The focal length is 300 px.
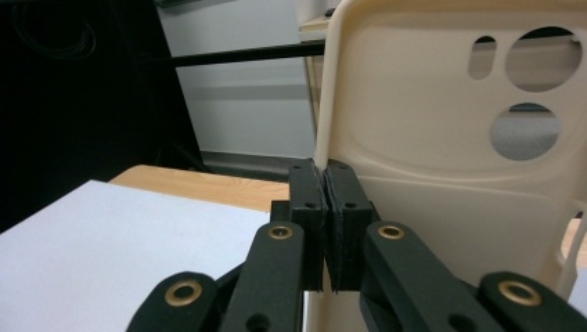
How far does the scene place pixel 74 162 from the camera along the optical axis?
1.274 m

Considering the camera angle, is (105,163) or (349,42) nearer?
(349,42)

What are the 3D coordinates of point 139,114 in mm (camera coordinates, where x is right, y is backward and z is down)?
(-761, -1485, -255)

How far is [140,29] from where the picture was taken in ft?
4.268

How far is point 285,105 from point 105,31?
0.854 m

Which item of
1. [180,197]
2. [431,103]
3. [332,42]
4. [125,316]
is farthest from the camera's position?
[180,197]

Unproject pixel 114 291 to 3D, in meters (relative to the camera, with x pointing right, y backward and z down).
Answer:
(-0.200, -0.334, 0.141)

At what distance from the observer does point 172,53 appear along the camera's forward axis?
160.6 cm

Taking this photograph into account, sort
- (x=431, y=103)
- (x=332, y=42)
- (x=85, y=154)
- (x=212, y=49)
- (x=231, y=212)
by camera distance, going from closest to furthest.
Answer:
1. (x=332, y=42)
2. (x=431, y=103)
3. (x=231, y=212)
4. (x=85, y=154)
5. (x=212, y=49)

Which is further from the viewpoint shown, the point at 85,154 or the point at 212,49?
the point at 212,49

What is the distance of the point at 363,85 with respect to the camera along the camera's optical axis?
13.6cm

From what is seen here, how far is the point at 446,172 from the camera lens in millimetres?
136

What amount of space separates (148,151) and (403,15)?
1.641m

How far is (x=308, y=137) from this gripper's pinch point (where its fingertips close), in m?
1.461

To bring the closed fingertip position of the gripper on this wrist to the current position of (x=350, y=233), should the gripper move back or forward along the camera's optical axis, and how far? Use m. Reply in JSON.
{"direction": "back", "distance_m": 0.035}

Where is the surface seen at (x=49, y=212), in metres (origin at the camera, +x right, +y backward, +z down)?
(-0.417, -0.510, 0.080)

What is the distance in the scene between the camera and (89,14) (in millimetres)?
1258

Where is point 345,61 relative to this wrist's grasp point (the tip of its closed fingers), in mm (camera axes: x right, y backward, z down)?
(14, -19, -52)

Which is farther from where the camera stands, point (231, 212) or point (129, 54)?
point (129, 54)

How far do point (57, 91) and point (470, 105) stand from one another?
151.1 cm

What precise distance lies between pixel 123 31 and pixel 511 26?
1.506 metres

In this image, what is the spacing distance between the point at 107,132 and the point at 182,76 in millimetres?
528

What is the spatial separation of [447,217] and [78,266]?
435 mm

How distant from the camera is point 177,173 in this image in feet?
1.967

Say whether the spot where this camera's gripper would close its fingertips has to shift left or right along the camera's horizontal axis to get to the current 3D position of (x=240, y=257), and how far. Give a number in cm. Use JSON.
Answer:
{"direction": "left", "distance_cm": 6.9}

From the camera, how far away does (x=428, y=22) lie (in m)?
0.120

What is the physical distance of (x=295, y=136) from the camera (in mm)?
1592
